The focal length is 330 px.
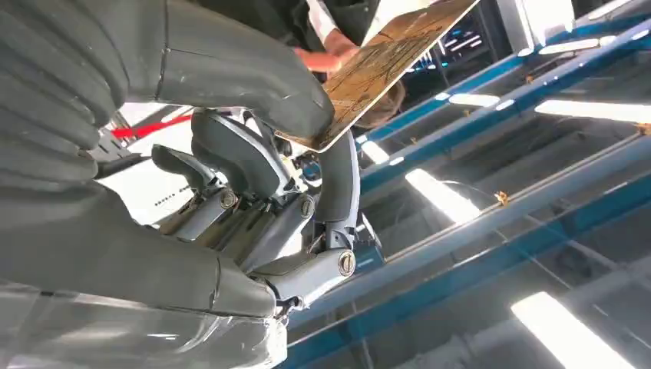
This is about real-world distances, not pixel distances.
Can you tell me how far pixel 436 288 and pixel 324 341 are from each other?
846mm

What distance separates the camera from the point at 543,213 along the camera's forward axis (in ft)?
7.669

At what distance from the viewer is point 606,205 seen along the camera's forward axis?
2081 mm

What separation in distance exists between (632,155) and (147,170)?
9.637 feet

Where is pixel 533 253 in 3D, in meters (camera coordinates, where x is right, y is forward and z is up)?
(1.354, 2.145, -0.433)

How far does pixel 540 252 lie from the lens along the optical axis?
7.038ft

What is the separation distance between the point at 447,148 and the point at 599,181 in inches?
72.17

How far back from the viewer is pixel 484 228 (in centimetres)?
235.7

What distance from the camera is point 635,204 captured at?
209.5cm

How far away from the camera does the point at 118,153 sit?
1.259 metres

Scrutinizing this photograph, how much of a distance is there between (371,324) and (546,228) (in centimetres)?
129.1

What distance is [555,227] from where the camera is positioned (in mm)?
2096

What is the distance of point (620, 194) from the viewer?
2067mm

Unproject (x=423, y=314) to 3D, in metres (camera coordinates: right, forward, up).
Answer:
(0.664, 2.254, -0.866)

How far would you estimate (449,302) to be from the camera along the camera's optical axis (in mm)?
2230

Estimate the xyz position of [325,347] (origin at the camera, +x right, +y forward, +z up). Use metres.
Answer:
(-0.005, 2.300, -1.118)
